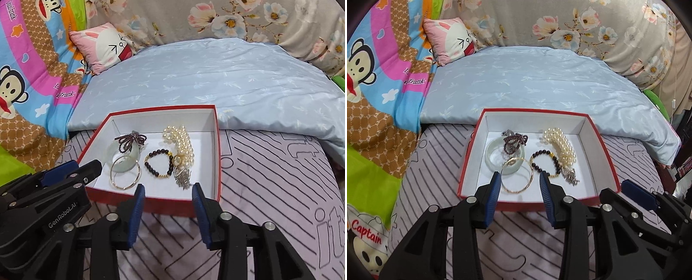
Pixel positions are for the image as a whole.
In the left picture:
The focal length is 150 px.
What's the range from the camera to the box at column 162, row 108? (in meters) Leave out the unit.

0.293

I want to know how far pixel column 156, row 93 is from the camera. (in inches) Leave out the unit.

15.8

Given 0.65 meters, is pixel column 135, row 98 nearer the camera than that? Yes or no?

yes

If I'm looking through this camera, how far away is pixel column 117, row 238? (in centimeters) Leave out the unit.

5.9

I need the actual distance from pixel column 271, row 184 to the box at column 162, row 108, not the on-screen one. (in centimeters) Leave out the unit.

24.1

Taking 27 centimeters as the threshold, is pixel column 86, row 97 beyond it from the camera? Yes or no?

yes

